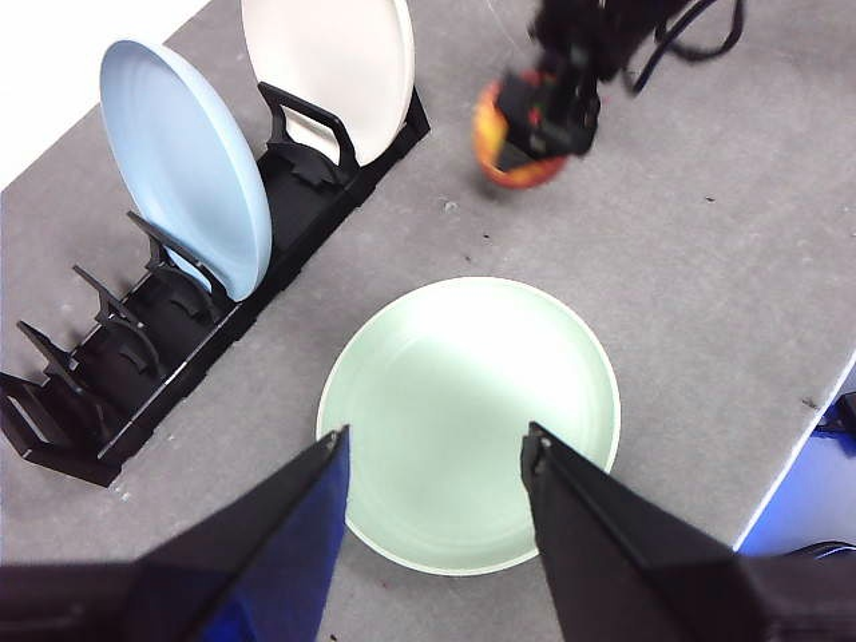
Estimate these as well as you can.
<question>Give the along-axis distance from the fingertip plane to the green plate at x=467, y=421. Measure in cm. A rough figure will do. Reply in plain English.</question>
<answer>The forward distance from the fingertips along the tool axis to the green plate at x=467, y=421 is 25 centimeters.</answer>
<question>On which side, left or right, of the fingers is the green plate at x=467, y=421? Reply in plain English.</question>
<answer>The green plate at x=467, y=421 lies to the gripper's right.</answer>
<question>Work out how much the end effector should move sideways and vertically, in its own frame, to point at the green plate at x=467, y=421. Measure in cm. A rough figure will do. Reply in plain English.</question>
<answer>To center the green plate at x=467, y=421 on the tool axis, the gripper moves 2 centimeters right and 14 centimeters down.</answer>
